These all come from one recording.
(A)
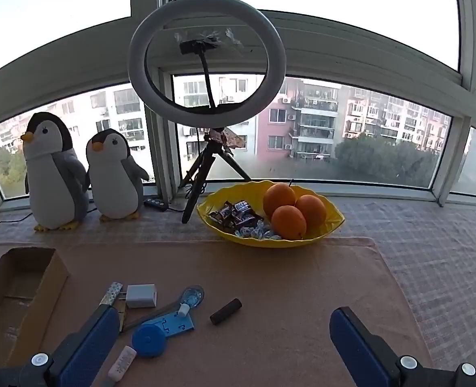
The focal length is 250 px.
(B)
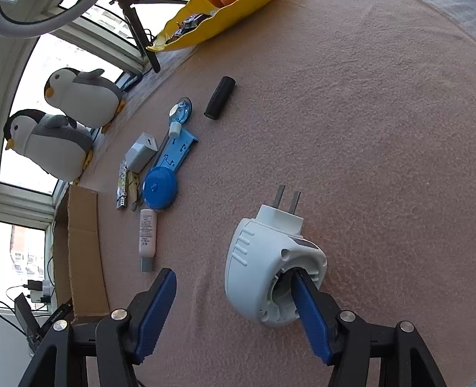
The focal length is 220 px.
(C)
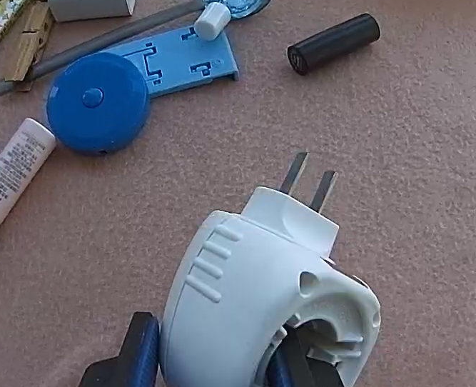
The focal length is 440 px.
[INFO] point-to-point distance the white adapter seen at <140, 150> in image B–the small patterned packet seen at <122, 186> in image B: 0.072 meters.
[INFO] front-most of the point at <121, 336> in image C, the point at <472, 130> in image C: The point at <121, 336> in image C.
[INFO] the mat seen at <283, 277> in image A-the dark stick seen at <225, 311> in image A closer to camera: The dark stick.
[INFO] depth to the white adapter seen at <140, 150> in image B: 0.267 meters.
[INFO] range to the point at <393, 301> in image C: 0.177 meters.
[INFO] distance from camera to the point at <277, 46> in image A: 0.331 meters.
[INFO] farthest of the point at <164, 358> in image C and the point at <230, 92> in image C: The point at <230, 92> in image C.
